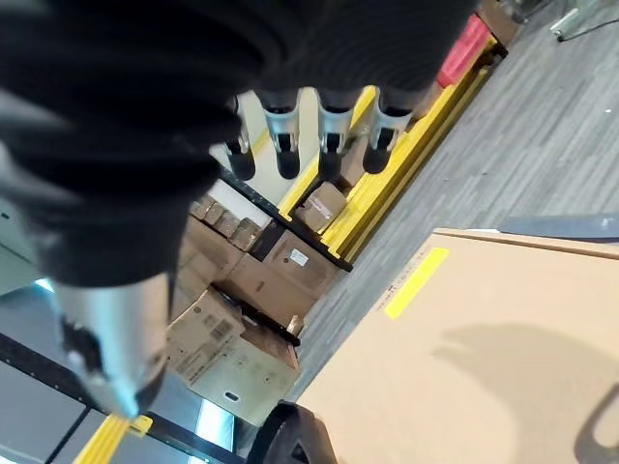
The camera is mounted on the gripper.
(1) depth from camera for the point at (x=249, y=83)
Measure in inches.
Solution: approx. 2.6 inches
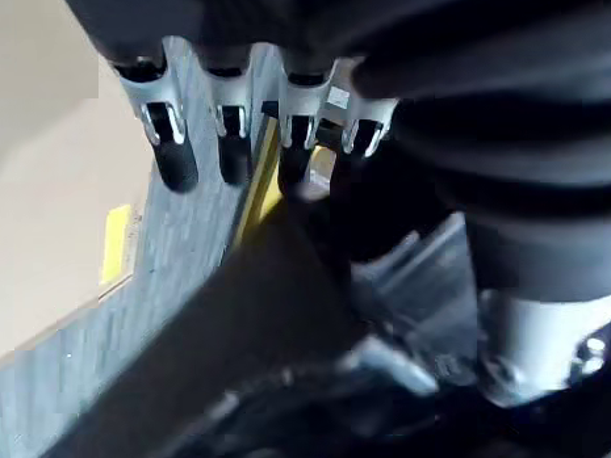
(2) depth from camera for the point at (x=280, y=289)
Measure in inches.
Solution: approx. 5.1 inches
